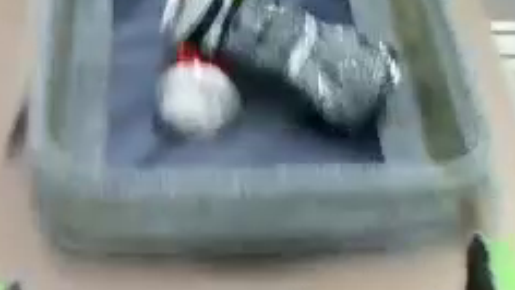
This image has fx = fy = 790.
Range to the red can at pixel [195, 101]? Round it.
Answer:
about 17 inches
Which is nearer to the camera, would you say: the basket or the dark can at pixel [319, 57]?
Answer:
the basket
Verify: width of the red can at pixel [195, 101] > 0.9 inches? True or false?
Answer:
true
